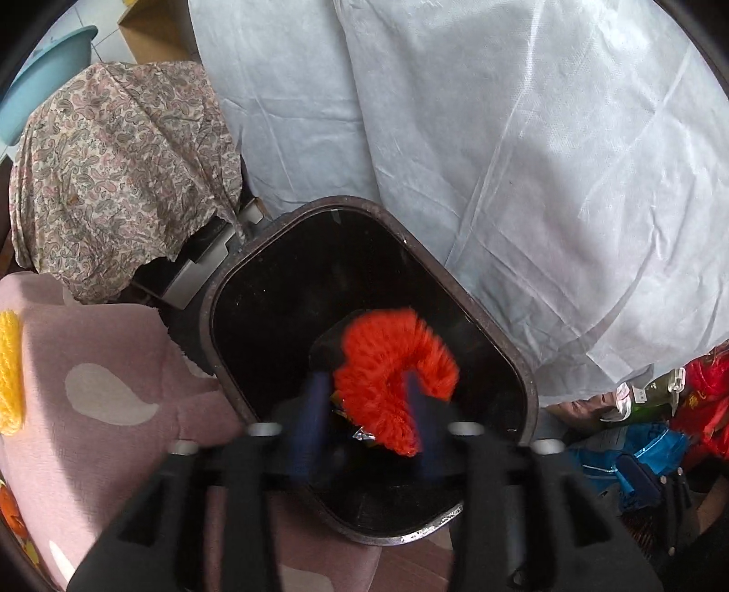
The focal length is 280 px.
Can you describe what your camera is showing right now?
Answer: I'm looking down past my blurry gripper into a black bin with a fluffy red item inside it. Pale fabric hangs on one side, and a pinkish cloth with light spots lies on the other. A patterned cloth and some colourful packaging are also around the bin.
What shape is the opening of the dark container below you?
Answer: A rectangle with rounded corners
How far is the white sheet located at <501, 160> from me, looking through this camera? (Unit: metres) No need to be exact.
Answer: The picture puts the white sheet located at <501, 160> at a depth of 0.15 metres.
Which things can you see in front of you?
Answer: I can see a black bin, a fluffy red object, a whitish sheet, a floral-patterned cloth, a pinkish spotted fabric, part of a blue basin, something yellow and some colourful packaging.
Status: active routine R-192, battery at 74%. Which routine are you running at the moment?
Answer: R-192
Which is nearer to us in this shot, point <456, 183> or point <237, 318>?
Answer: In the depth comparison of point <456, 183> and point <237, 318>, the closer one is point <456, 183>.
